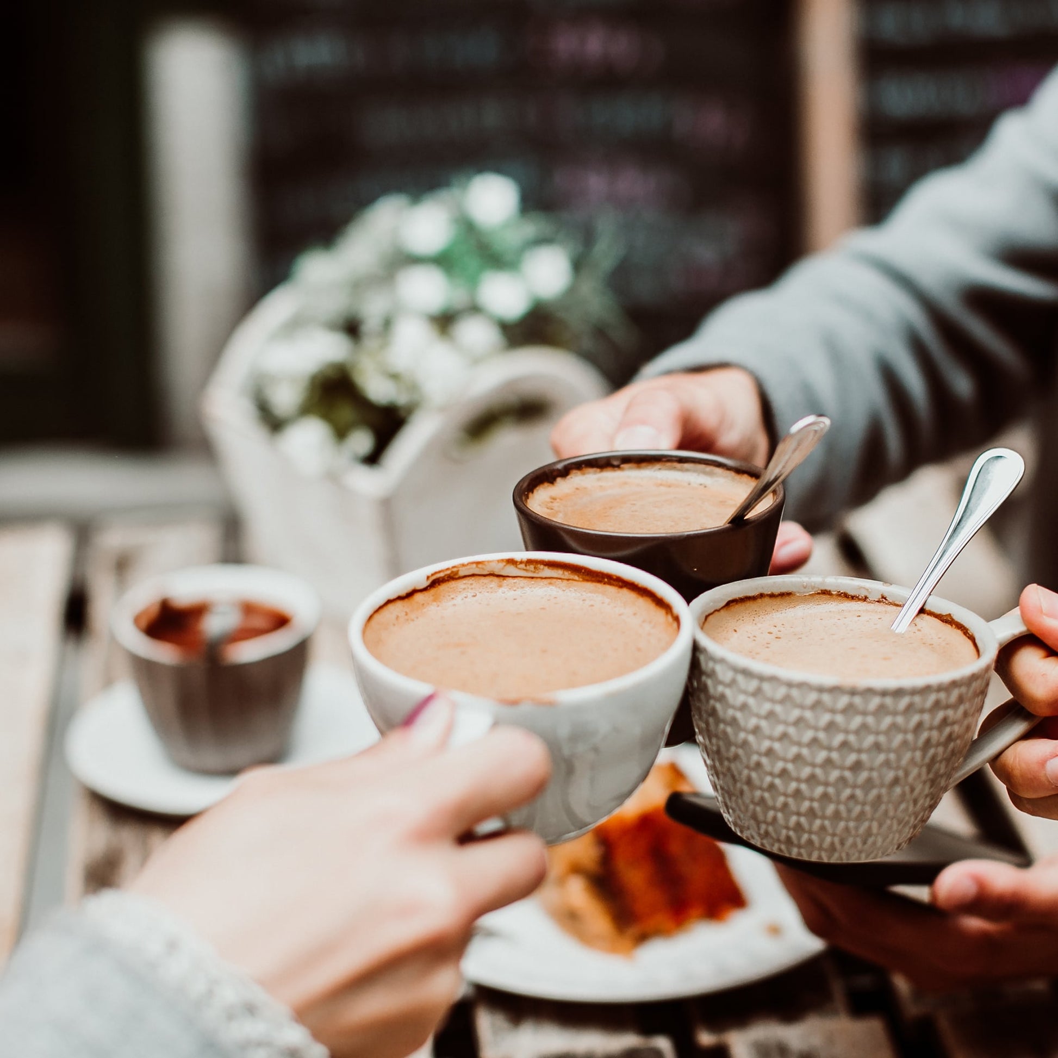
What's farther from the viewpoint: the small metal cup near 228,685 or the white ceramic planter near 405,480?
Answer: white ceramic planter
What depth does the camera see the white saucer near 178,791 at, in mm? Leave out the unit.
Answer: 756
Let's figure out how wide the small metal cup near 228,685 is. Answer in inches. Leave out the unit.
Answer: 3.8
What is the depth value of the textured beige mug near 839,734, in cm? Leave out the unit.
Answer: 49.7
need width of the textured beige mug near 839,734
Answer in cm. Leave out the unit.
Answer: 8.7
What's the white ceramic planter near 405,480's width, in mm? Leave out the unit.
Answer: 215
